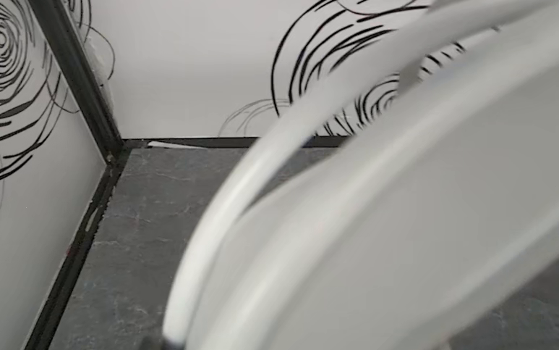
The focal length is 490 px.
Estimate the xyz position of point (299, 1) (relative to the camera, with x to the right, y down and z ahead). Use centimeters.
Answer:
(2.3, -20.0, 58.9)

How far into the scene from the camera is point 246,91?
68.9 cm

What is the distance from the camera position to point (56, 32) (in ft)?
1.933

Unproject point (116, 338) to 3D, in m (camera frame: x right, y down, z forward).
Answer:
(-0.178, 0.162, 0.533)

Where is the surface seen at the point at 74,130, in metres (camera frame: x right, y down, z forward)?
(-0.304, -0.058, 0.673)

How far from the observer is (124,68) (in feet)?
2.254

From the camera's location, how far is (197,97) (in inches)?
27.77

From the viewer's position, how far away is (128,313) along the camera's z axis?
55.1cm

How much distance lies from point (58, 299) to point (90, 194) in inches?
6.21

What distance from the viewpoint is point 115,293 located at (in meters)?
0.568

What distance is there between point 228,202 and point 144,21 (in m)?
0.614

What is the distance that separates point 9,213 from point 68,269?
0.402 feet

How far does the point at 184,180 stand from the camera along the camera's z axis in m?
0.667

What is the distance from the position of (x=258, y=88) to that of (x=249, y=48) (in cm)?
6.2

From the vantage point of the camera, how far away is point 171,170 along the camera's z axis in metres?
0.680

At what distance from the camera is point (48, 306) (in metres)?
0.610
